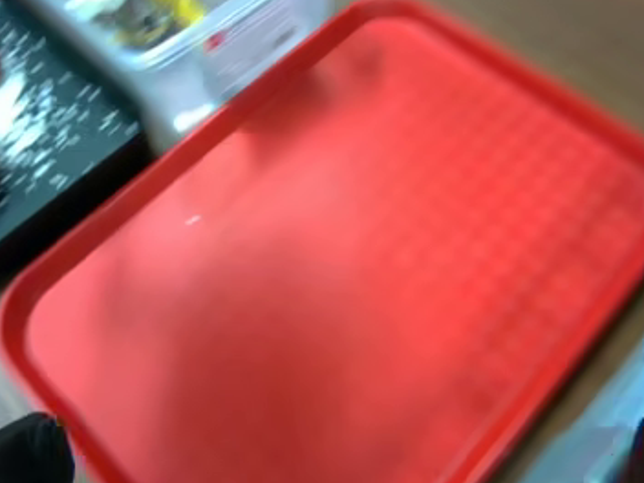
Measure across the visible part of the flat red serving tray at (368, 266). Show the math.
True span ≈ 30.4 cm
Edge pixels: (217, 116), (500, 461)
Span in pixels = √((500 - 217)² + (461 - 116)²) = 446 px
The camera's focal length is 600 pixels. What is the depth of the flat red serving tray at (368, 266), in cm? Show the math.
Distance = focal length · true span / span in pixels = 600 · 30.4 / 446 = 40.9 cm
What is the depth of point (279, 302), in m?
0.391
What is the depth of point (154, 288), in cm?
39.8
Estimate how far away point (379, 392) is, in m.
0.362
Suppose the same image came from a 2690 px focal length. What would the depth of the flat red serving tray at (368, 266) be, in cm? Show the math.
Distance = focal length · true span / span in pixels = 2690 · 30.4 / 446 = 183.4 cm
